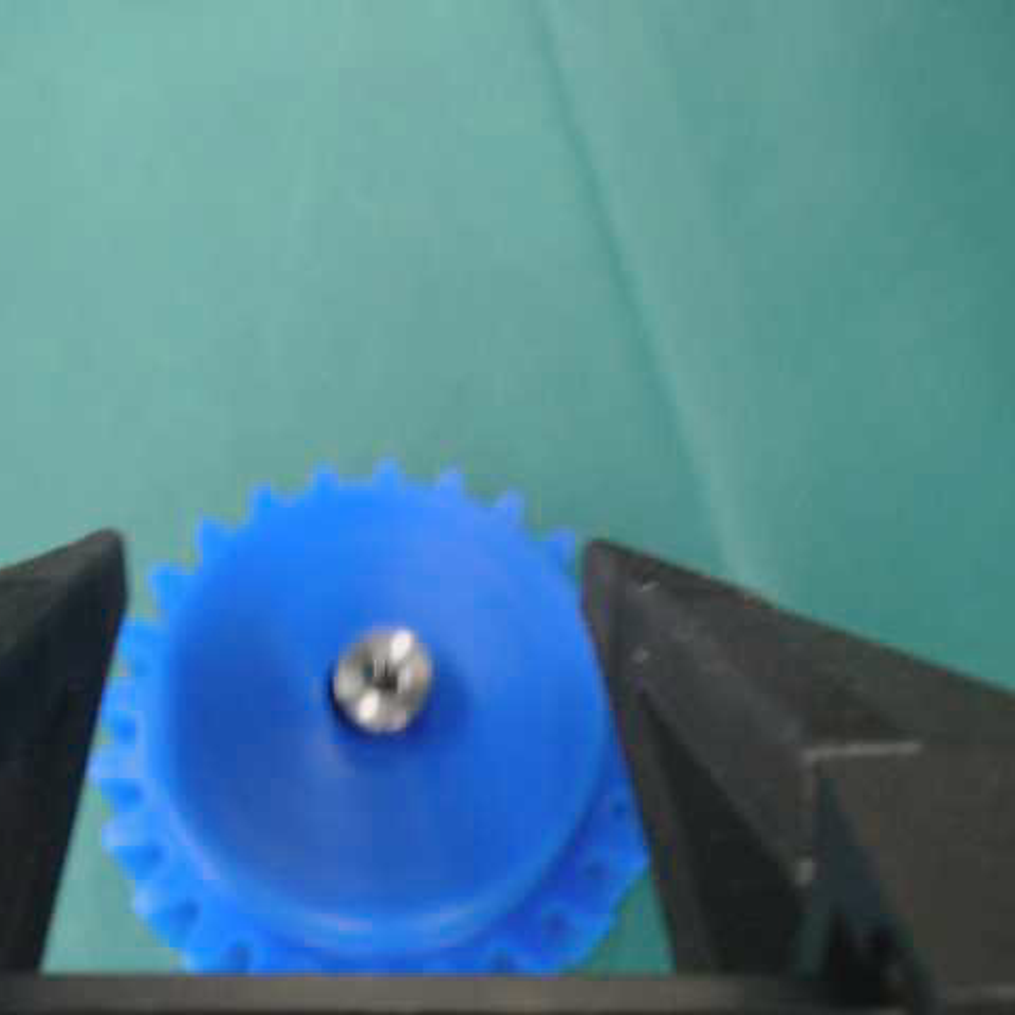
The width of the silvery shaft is 1.2 cm.
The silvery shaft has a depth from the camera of 17.1 cm.
